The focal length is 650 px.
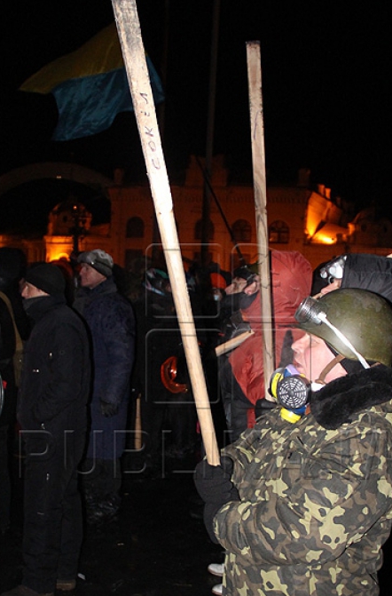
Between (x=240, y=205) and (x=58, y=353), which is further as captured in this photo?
(x=240, y=205)

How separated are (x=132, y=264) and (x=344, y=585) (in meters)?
7.08

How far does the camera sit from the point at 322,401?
2133mm

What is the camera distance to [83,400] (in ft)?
15.7

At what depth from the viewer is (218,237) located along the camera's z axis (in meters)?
43.0

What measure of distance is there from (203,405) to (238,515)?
0.47 m

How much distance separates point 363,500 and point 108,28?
4920 mm

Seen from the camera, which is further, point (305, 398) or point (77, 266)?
point (77, 266)

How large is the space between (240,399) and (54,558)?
183cm

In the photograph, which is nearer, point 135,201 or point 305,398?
point 305,398

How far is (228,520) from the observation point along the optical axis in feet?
7.52

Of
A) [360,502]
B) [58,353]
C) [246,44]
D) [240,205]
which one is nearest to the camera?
[360,502]

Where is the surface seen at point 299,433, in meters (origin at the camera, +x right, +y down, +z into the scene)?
(0.37, 0.48, 2.27)

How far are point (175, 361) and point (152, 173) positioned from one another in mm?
6277

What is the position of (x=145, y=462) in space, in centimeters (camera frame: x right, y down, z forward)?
(-63, 204, 799)

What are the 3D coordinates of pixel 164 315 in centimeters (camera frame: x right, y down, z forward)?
(-40, 24, 845)

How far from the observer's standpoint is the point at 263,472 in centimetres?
230

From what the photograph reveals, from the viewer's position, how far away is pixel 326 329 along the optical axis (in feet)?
7.43

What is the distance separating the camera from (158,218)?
2.41m

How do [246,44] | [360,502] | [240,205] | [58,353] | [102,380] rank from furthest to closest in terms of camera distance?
[240,205]
[102,380]
[58,353]
[246,44]
[360,502]

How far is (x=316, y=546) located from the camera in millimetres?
2046

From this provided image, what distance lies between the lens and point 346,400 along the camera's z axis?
6.87ft

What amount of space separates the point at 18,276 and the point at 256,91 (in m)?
3.53
